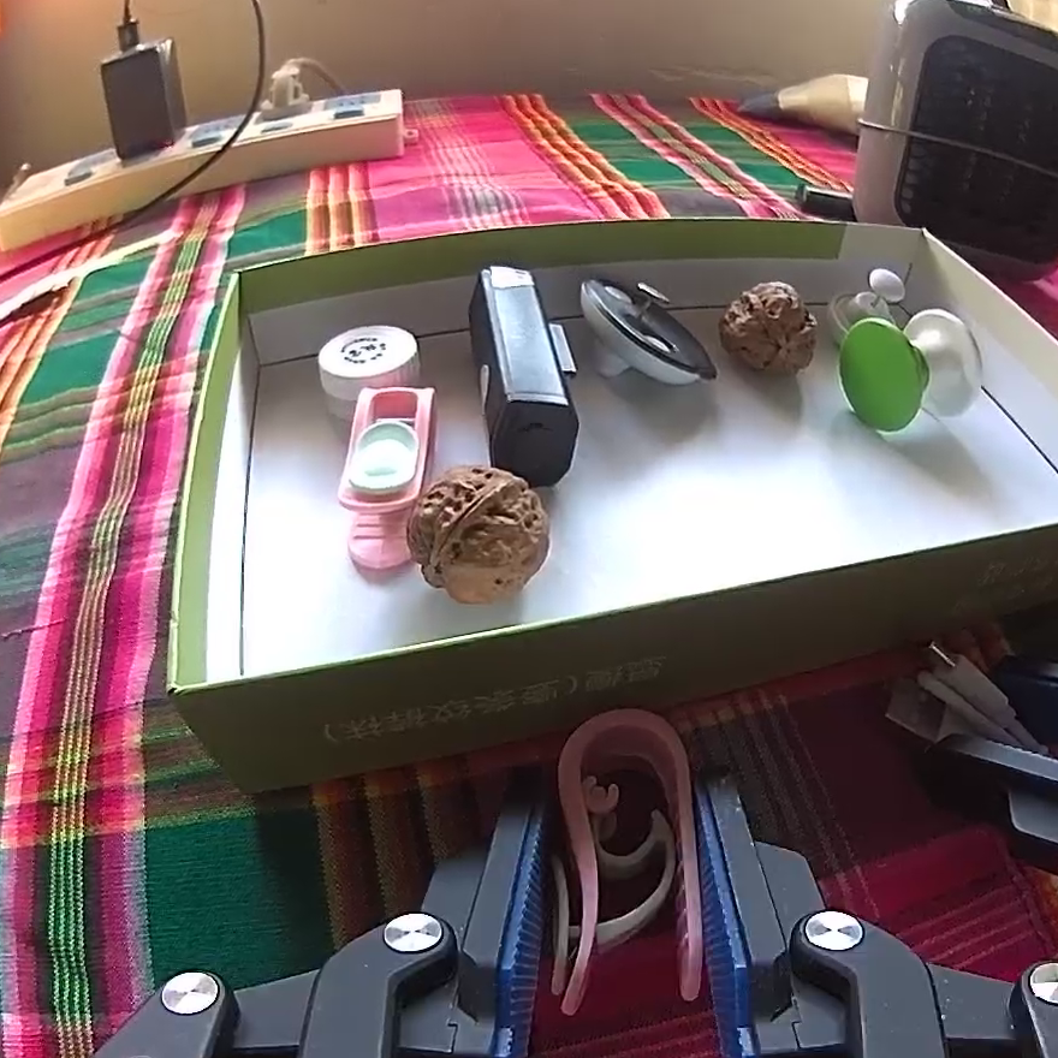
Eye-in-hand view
Looking at the picture, what's the actual width of the walnut at pixel (480,529), in cm? Digits only.
=> 2.8
Any idea how far the walnut at pixel (480,529) is from the white cap at pixel (366,356), in cm? Digits only.
=> 7.4
I'm trying to figure out if the power strip at pixel (352,128) or the white cap at pixel (366,356) is closer to the camera. Which?
=> white cap
